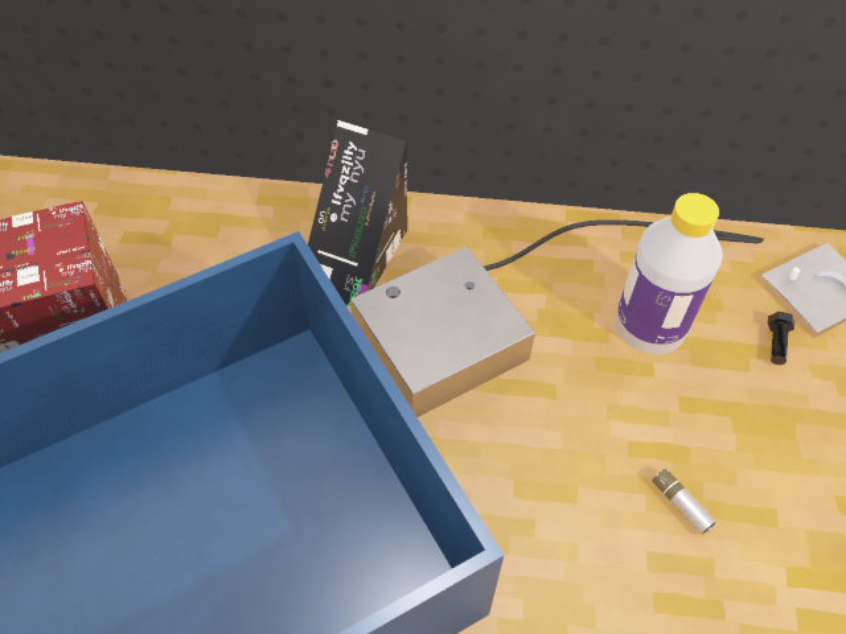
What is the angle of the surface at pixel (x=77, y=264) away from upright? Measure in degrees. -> 90
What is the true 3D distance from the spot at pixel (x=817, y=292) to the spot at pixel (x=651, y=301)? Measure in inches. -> 7.3
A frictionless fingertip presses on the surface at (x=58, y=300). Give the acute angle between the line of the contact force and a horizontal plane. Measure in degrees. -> 1
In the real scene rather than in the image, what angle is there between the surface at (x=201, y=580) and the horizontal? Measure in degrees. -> 0
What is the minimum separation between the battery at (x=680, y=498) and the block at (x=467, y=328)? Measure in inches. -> 5.3
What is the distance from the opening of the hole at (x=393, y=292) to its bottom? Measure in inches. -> 0.5
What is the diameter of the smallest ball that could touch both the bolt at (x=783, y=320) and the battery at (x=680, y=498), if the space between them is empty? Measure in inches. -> 5.4
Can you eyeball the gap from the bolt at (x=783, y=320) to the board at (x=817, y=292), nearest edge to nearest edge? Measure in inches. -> 0.4
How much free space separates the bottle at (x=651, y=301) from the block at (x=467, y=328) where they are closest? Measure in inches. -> 3.1
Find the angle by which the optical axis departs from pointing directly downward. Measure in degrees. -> 35
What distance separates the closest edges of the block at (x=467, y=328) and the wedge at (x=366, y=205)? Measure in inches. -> 0.4
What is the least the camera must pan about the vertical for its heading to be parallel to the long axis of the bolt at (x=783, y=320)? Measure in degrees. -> 16
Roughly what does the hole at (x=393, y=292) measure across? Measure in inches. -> 0.5
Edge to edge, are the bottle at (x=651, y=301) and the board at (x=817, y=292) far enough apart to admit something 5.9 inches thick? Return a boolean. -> False
